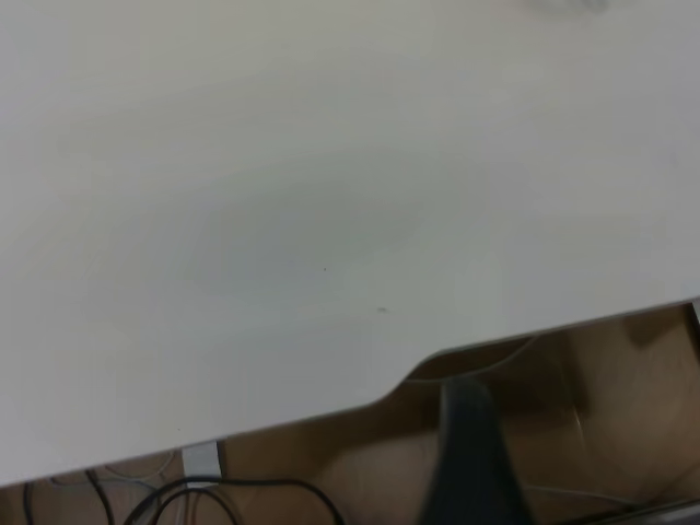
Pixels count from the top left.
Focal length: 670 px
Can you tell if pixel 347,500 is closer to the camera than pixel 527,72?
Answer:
No
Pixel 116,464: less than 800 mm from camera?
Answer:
Yes
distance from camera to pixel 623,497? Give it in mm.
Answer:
1290 mm
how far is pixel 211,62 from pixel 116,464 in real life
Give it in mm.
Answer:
308 mm
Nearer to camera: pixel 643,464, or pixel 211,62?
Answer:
Pixel 211,62
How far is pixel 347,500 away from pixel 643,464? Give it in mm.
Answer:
576 mm
